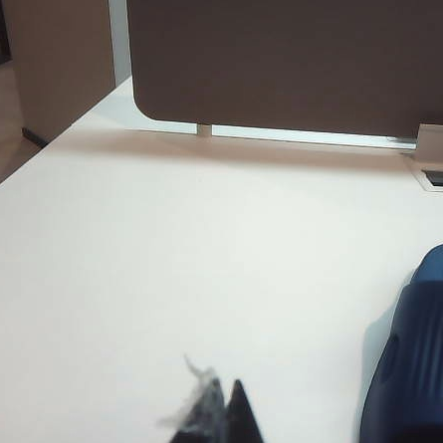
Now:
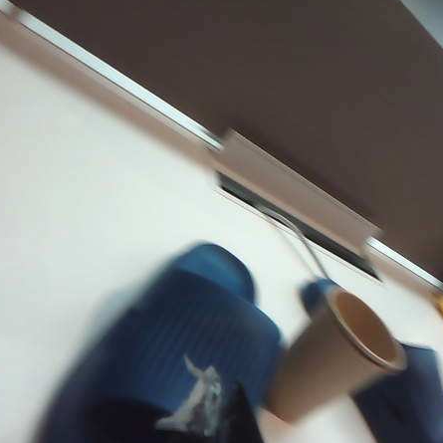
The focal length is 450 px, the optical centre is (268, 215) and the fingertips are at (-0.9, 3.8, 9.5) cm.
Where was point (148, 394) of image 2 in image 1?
[439, 414]
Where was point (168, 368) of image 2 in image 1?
out of view
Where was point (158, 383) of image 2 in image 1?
out of view
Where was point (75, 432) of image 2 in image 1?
out of view
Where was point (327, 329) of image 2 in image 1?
out of view
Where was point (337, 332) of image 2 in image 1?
out of view
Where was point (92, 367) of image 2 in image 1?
[376, 400]
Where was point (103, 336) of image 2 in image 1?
[375, 368]
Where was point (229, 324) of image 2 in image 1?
out of view
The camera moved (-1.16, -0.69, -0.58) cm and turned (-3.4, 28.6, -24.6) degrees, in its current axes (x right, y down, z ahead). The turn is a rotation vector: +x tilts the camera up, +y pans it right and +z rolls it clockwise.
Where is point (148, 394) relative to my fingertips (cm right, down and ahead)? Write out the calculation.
Match in image 1: (439, 414)
Lens distortion: small
With the camera's turn undone = (439, 414) rotated by (3.4, -28.6, 24.6) degrees = (123, 384)
Shift in x = 123 - 148 = -25 px
Pixels from centre = 123 - 268 = -145 px
Depth = (focal length * move right - pixels from centre * move ahead) / shift = (450 * (-1.16) - (-145) * (-0.58)) / (-25) = (-522 - 84.1) / (-25) = -606.1 / (-25) = 24.2 cm
Right of the camera = (x - centre x) * depth / focal length = (148 - 268) * 24.2 / 450 = -6.5 cm
Down from the camera = (y - centre y) * depth / focal length = (394 - 215) * 24.2 / 450 = 9.6 cm
From the fingertips = (right, down, depth) - fingertips = (-6.5, 9.6, 24.2) - (-0.9, 3.8, 9.5) = (-5.6, 5.8, 14.7) cm
Is that point where the fingertips would close? no
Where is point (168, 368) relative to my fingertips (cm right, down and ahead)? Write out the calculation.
Match in image 1: out of view, so can't triangulate
Estimated depth: about 24.9 cm
Right of the camera = (x - centre x) * depth / focal length = (168 - 268) * 24.9 / 450 = -5.5 cm
Down from the camera = (y - centre y) * depth / focal length = (368 - 215) * 24.9 / 450 = 8.5 cm
From the fingertips = (right, down, depth) - fingertips = (-5.5, 8.5, 24.9) - (-0.9, 3.8, 9.5) = (-4.6, 4.7, 15.4) cm
Is that point where the fingertips would close? no
